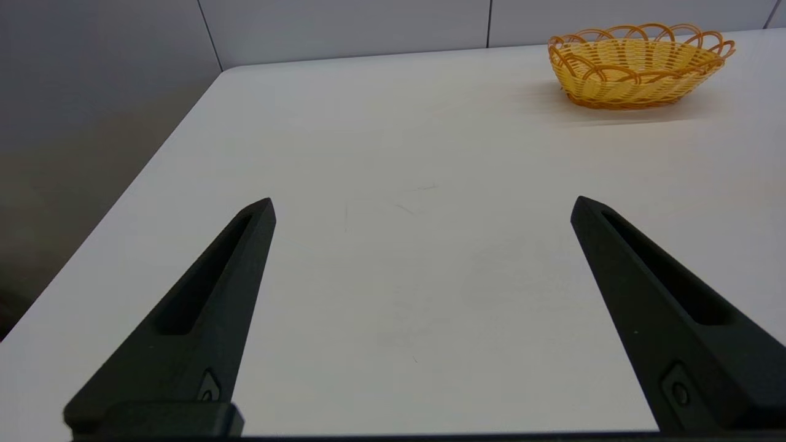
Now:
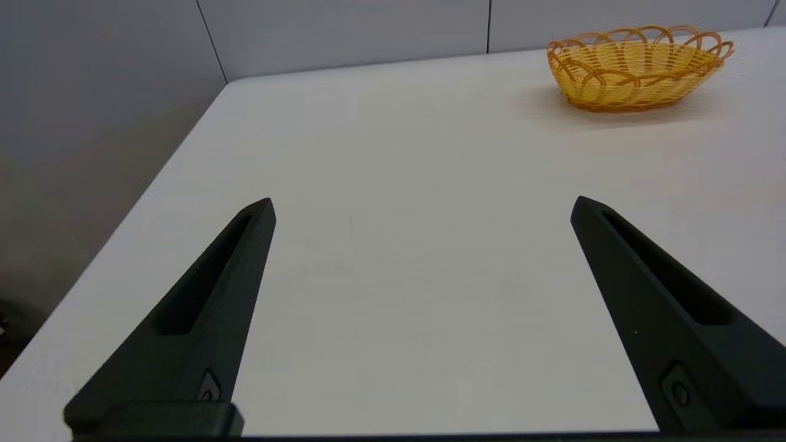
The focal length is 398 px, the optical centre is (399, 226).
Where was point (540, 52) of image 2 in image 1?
[540, 47]
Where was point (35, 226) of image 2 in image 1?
[23, 213]
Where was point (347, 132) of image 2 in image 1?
[345, 123]
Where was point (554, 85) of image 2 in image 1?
[554, 80]
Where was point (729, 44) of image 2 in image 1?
[731, 43]
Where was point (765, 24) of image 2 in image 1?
[765, 26]
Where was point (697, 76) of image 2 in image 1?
[698, 74]
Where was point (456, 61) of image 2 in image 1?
[456, 54]
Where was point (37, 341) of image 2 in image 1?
[21, 329]
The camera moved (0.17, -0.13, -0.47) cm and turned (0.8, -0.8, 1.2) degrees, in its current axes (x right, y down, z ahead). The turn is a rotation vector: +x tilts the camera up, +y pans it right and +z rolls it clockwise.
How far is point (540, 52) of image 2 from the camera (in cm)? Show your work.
Same point in image 1: (540, 47)
Lens distortion: small
Corrected for the turn = (540, 47) rotated by (-0.8, 0.8, -1.2) degrees = (542, 50)
Shift in x = 542 − 540 = 2 px, too small to triangulate
Estimated depth ≈ 58.2 cm
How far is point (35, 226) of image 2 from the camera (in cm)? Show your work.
Same point in image 1: (23, 213)
Lens distortion: small
Corrected for the turn = (23, 213) rotated by (-0.8, 0.8, -1.2) degrees = (33, 226)
Shift in x = 33 − 35 = -2 px, too small to triangulate
Estimated depth ≈ 80.1 cm
